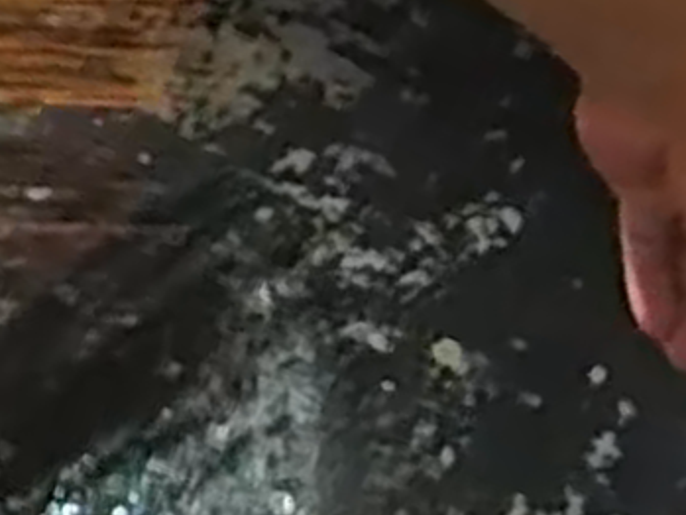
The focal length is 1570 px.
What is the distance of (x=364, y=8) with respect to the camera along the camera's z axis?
73.8cm

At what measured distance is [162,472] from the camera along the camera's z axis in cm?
62.0

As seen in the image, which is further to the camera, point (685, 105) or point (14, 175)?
point (14, 175)

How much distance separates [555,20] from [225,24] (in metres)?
0.327

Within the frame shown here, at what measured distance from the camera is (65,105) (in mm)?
685

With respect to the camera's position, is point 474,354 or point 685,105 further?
point 474,354

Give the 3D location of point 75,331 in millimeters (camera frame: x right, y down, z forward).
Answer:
(-111, 31, 644)

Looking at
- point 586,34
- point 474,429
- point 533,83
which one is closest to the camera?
point 586,34

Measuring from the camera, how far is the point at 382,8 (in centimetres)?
73.9

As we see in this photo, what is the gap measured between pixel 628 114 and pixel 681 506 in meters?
0.239

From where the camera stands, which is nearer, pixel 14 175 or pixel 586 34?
pixel 586 34

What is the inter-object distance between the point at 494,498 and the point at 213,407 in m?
0.118

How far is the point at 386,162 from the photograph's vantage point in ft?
2.301

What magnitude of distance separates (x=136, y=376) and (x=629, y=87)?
27.4cm

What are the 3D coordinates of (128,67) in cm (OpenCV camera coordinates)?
(-9.7, -8.6, 70.7)

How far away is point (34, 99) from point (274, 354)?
0.158 m

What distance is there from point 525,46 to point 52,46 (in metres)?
0.218

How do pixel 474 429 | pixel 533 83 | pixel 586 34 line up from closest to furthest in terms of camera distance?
1. pixel 586 34
2. pixel 474 429
3. pixel 533 83

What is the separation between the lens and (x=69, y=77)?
2.290 ft

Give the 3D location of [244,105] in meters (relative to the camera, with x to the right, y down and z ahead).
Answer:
(-0.044, -0.069, 0.707)

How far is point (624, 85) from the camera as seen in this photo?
0.440 metres

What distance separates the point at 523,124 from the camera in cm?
71.8

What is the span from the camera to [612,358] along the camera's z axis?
2.165 feet
